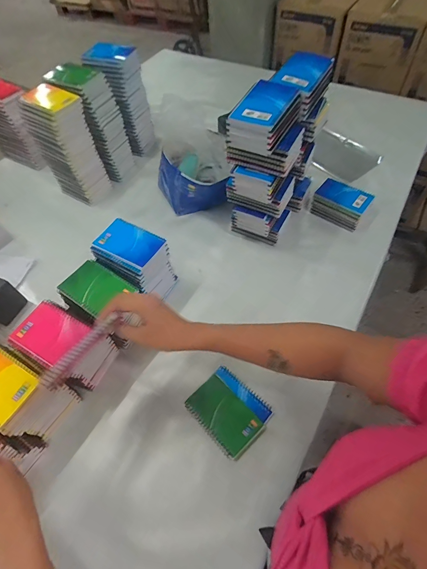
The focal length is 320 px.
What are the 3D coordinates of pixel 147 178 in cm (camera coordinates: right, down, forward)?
(-21.0, -33.6, 102.5)

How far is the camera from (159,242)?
662 mm

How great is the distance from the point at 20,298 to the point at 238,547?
2.197ft

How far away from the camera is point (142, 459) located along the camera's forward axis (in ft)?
1.921

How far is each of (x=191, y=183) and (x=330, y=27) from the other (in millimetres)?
1040

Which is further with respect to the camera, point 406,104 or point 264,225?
point 406,104

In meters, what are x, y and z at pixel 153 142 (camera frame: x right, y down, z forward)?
(-0.203, -0.480, 1.095)

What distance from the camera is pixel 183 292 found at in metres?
0.788

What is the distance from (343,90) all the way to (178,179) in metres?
1.025

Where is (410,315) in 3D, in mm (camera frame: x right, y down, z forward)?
(1151, 181, 1898)

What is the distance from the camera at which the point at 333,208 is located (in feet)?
2.831

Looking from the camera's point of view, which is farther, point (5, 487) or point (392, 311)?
point (392, 311)

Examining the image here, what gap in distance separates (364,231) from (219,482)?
73.9cm

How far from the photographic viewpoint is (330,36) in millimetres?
1321

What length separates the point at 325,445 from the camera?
1.425 metres

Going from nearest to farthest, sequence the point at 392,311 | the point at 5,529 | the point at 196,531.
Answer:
the point at 5,529
the point at 196,531
the point at 392,311

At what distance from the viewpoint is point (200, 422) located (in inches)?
24.02

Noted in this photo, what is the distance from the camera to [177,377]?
662 mm

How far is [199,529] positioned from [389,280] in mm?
1797

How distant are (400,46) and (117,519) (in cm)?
189.3

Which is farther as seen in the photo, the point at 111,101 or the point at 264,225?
the point at 111,101

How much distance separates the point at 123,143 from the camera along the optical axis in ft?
3.247

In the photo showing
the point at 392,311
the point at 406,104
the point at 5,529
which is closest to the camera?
the point at 5,529
